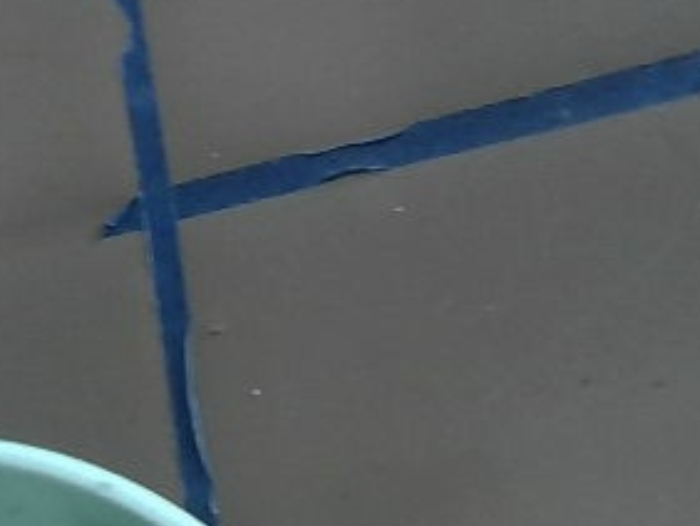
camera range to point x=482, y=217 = 30.7 cm.
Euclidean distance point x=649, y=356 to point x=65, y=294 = 17.3 cm.
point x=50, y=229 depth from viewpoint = 35.2 cm.
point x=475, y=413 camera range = 30.4 cm.
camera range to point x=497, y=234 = 30.5 cm.
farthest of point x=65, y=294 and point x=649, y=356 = Point x=65, y=294.
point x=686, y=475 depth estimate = 28.5 cm.
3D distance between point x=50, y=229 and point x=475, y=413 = 14.3 cm.
